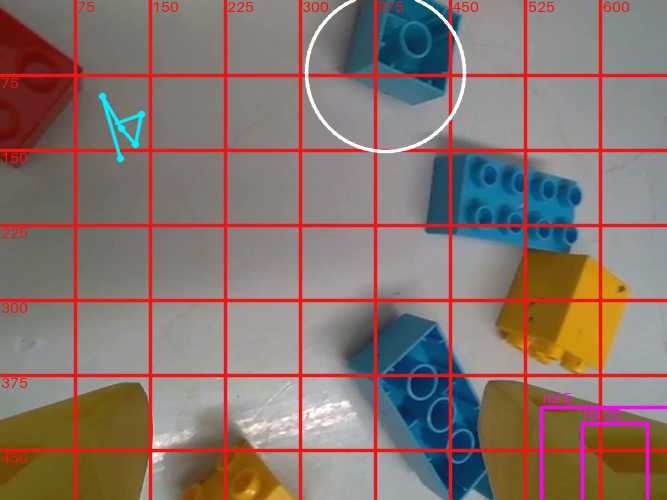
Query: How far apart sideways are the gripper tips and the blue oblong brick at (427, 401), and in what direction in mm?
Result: right by 42 millimeters
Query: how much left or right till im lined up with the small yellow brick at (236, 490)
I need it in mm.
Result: left by 22 millimeters
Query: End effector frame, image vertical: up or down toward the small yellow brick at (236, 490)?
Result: down
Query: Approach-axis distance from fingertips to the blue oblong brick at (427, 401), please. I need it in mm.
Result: approximately 66 millimeters
